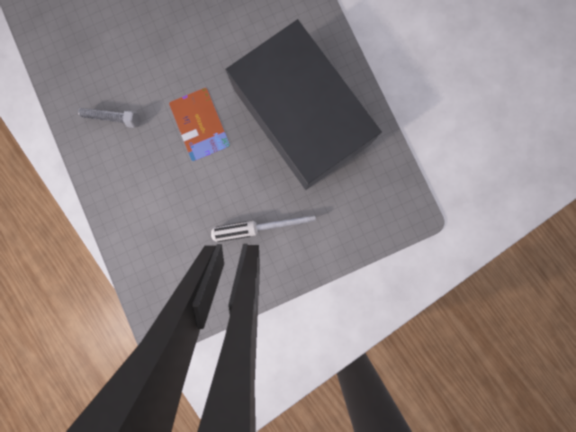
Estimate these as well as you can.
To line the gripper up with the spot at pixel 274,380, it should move 0.010m right and 0.259m down.
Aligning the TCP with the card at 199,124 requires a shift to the left.
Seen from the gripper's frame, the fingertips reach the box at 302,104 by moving 0.047m right, 0.049m up and 0.214m forward.
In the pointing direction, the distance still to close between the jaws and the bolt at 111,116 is 0.252m.
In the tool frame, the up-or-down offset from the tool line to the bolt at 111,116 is 0.033m up.
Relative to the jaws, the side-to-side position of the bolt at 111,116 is 0.194m left.
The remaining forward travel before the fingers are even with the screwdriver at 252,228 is 0.170m.
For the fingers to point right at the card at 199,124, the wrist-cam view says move up.
